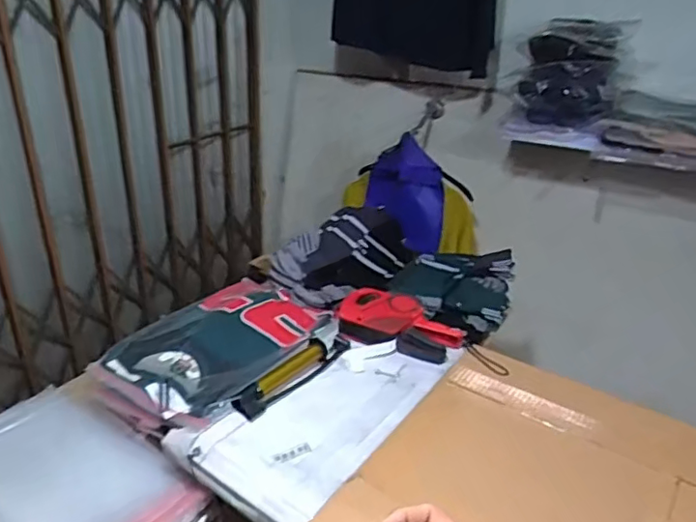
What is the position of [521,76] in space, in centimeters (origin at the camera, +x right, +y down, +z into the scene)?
(47.3, -50.3, 164.3)

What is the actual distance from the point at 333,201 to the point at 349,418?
135.3 centimetres

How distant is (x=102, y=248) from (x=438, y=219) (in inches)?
41.88

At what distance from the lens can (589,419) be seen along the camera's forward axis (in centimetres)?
86.8

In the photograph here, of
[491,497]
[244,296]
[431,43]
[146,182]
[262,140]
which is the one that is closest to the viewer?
[491,497]

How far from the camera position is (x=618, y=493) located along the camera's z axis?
76.9 cm

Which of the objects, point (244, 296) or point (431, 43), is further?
point (431, 43)

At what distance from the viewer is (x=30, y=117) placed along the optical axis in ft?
5.446

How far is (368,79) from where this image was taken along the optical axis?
2010mm

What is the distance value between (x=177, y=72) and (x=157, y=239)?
1.851 feet

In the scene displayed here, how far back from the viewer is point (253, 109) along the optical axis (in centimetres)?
225.8

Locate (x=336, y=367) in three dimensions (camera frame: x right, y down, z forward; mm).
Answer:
(-19, 180, 1013)

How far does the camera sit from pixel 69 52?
5.357 feet

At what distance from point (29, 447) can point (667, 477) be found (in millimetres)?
944

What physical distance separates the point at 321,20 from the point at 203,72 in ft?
1.447

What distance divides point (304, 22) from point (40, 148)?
932 millimetres

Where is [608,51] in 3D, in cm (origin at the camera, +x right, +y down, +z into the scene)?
(61.9, -49.7, 143.2)

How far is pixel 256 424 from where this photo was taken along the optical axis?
0.884m

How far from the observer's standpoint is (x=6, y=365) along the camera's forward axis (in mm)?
1765

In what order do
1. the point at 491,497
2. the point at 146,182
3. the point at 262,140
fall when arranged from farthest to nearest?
the point at 262,140 > the point at 146,182 > the point at 491,497

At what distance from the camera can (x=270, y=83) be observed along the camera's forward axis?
7.154 ft

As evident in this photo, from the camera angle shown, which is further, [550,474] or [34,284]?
[34,284]
